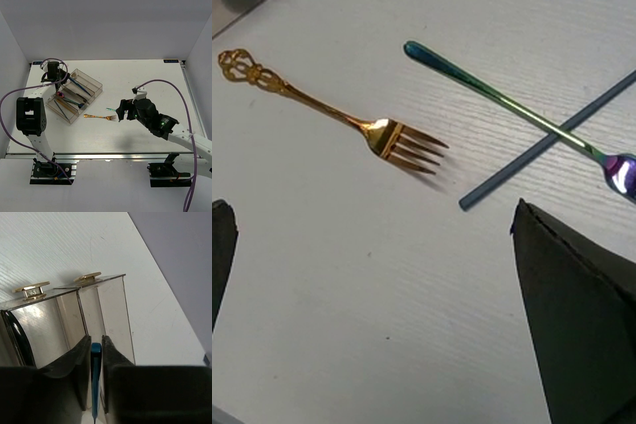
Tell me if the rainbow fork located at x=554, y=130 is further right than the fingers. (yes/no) Yes
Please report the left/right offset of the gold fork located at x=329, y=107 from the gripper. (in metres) 0.041 to the left
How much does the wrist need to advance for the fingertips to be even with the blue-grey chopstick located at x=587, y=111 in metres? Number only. 0.140
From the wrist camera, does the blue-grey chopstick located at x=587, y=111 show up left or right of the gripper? right
